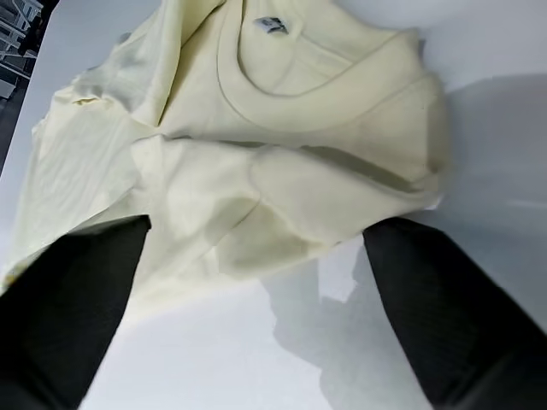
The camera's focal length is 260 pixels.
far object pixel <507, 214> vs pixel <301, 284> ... pixel <301, 284>
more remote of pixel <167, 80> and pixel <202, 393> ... pixel <167, 80>
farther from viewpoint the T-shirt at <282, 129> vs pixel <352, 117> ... T-shirt at <282, 129>
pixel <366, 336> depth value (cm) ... 10.2
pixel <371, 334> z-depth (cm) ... 10.1
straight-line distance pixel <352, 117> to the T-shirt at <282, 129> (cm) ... 3.4
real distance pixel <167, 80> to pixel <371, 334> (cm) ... 19.4
